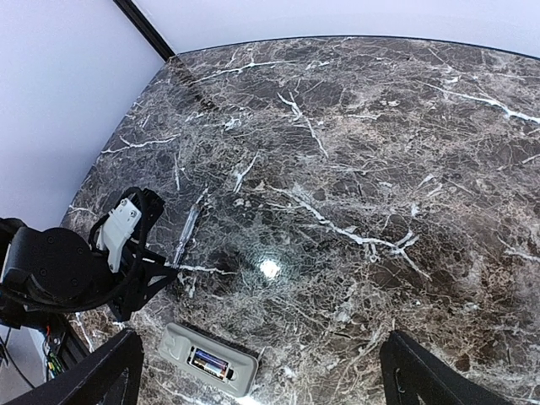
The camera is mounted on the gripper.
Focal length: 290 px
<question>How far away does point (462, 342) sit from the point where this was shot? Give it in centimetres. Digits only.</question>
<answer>20.6</answer>
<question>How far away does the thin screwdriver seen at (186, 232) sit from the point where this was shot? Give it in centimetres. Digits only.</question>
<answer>40.7</answer>
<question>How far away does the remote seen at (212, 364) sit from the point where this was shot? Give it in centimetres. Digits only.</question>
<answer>28.2</answer>
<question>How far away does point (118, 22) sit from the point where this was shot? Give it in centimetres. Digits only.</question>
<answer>63.8</answer>
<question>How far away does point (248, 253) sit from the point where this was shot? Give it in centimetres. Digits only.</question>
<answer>35.0</answer>
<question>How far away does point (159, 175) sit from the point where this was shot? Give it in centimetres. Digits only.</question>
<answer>49.7</answer>
